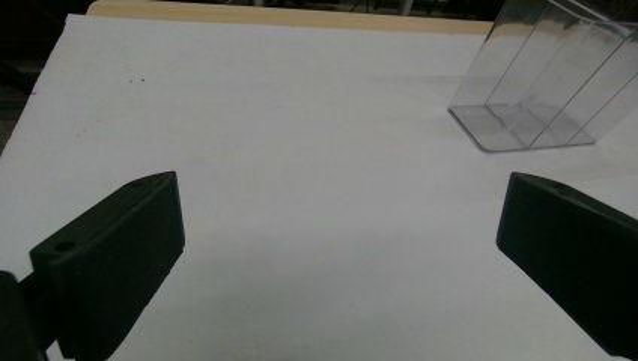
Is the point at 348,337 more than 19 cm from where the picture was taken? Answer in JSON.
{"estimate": false}
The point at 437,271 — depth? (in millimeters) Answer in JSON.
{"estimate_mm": 177}
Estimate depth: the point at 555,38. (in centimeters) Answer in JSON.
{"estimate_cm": 21.3}
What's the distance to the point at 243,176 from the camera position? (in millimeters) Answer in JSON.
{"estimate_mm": 197}
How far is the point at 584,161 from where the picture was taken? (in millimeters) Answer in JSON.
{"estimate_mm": 273}
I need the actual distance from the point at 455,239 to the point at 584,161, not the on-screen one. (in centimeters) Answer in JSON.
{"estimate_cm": 17.0}
